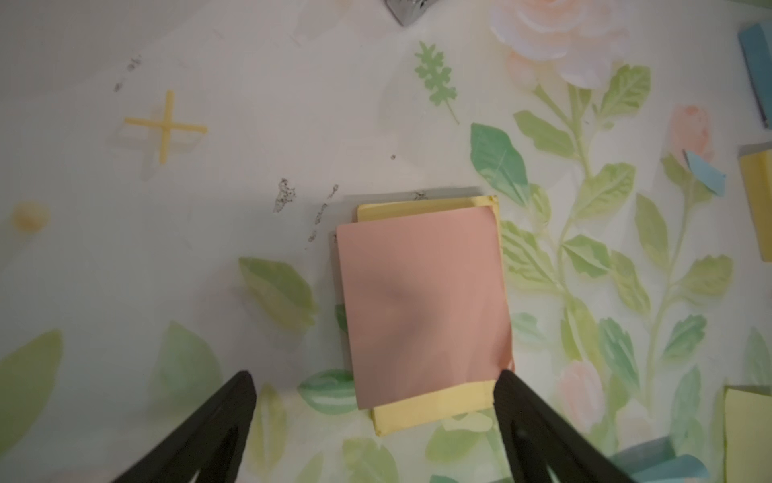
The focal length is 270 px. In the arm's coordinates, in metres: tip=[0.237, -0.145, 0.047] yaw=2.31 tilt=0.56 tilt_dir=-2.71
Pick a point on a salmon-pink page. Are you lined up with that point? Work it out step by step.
Salmon-pink page: at (424, 294)
Spot straight below the gripper: (368, 361)
Gap right in the picture: about 0.026 m
Gap up in the picture: about 0.027 m
Picture right, in the arm's axes = (cos(yaw), sin(yaw)) = (cos(2.31), sin(2.31)) = (-0.674, 0.739)
Picture up, in the arm's axes = (-sin(yaw), cos(yaw)) = (-0.739, -0.674)
Move = gap right * picture right + gap up * picture up = 0.026 * (-0.674, 0.739) + 0.027 * (-0.739, -0.674) = (-0.037, 0.001) m
Goal = tip + move = (0.237, -0.145) + (-0.037, 0.001) = (0.200, -0.144) m
Length of the move = sqrt((-0.037)^2 + 0.001^2) = 0.037 m
Lined up (within 0.02 m)? 0.037 >= 0.02, so no
